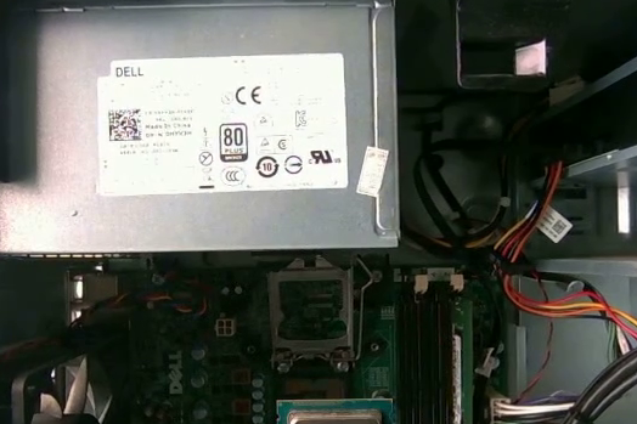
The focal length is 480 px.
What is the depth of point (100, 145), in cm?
15.0
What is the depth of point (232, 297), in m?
0.291
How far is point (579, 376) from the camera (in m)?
0.297
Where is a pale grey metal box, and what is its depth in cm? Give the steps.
Location: (50, 209)
Edge pixels: (8, 126), (395, 117)
Size in pixels = √((395 − 8)² + (126 − 117)²) = 387 px
True size ≈ 12.2 cm
Depth = focal length × true size ÷ size in pixels = 480 × 12.2 ÷ 387 = 15.1 cm
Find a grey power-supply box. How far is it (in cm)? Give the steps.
Location: (202, 122)
Edge pixels: (7, 126), (395, 118)
Size in pixels = √((395 − 7)² + (126 − 118)²) = 388 px
True size ≈ 12.2 cm
Depth = focal length × true size ÷ size in pixels = 480 × 12.2 ÷ 388 = 15.1 cm
